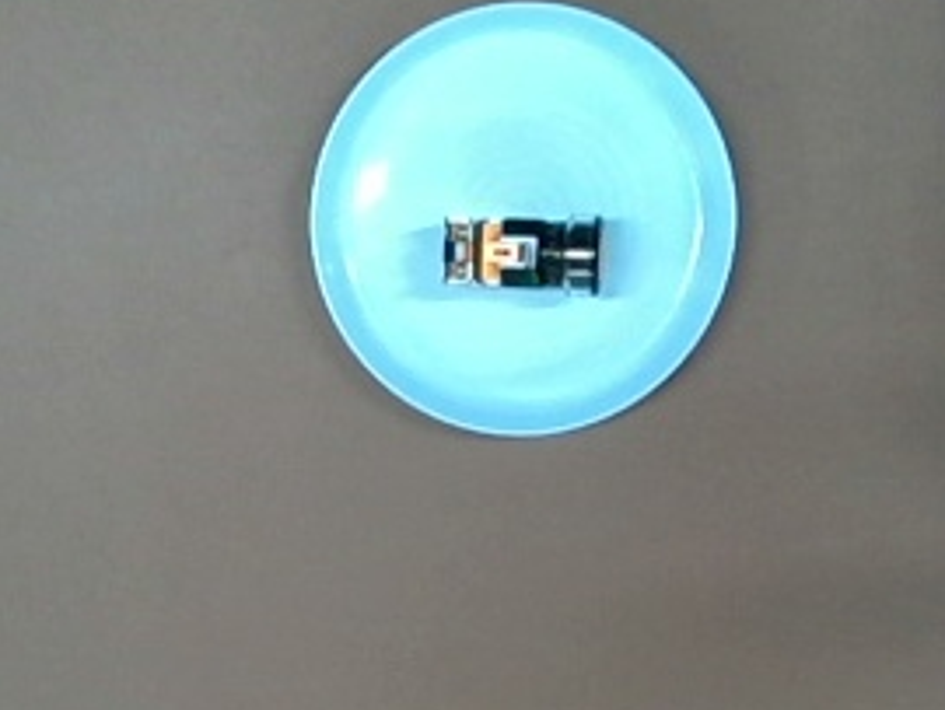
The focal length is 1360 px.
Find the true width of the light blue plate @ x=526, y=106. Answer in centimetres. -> I'd say 18.5 centimetres.
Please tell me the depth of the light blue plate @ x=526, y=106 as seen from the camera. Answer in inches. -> Maybe 23.5 inches.
